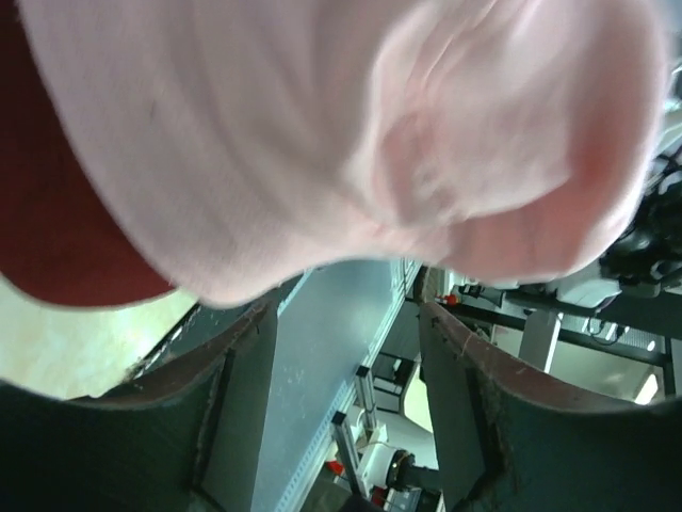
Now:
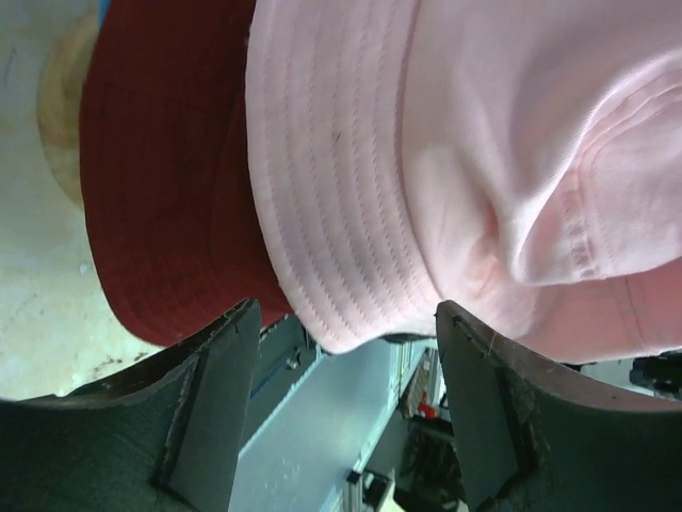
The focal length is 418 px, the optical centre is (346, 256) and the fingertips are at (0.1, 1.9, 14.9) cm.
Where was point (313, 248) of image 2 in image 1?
[167, 221]
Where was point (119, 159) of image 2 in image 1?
out of view
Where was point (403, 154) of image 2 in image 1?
[222, 119]
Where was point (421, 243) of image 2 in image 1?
[276, 204]
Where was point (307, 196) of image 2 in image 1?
[144, 173]
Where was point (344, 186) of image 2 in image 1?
[177, 158]
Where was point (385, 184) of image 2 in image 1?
[216, 151]
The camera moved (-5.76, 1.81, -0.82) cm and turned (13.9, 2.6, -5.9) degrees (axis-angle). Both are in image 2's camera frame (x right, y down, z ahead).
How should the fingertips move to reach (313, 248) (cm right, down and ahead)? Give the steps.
In image 1: (167, 221)
Lens distortion: small
Corrected for the turn = (167, 221) rotated by (-13.9, -2.6, 5.9) degrees = (143, 303)
Disparity in x = 143 - 313 = -170 px
Pixels from centre = 143 - 346 = -203 px
Depth = (focal length × move right - pixels from centre × move ahead) / disparity = (418 × (-5.76) - (-203) × (-0.82)) / (-170) = (-2407.68 - 166.46) / (-170) = -2574.14 / (-170) = 15.1 cm
Right of the camera = (x - centre x) × depth / focal length = (313 - 346) × 15.1 / 418 = -1.2 cm
Down from the camera = (y - centre y) × depth / focal length = (248 - 256) × 15.1 / 418 = -0.3 cm
From the fingertips = (right, down, depth) - fingertips = (-1.2, -0.3, 15.1) - (0.1, 1.9, 14.9) = (-1.3, -2.2, 0.2) cm
Between the fingers? no
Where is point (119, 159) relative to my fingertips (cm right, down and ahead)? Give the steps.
In image 1: out of view, so can't triangulate
Depth ≈ 14.8 cm
Right of the camera = (x - centre x) × depth / focal length = (119 - 346) × 14.8 / 418 = -8.0 cm
Down from the camera = (y - centre y) × depth / focal length = (159 - 256) × 14.8 / 418 = -3.4 cm
From the fingertips = (right, down, depth) - fingertips = (-8.0, -3.4, 14.8) - (0.1, 1.9, 14.9) = (-8.1, -5.3, -0.1) cm
Between the fingers? no
